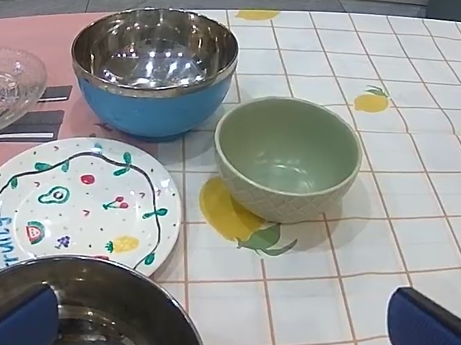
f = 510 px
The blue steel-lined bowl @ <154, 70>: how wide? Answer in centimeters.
About 11.4 centimeters across.
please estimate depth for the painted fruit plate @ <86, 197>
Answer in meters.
It's about 0.356 meters away.
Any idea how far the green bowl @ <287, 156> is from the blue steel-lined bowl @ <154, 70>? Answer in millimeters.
roughly 132 millimeters
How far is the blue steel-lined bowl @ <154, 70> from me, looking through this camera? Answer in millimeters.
Roughly 416 millimeters from the viewpoint.
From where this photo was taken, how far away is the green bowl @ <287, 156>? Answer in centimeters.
Close to 38.0 centimeters.
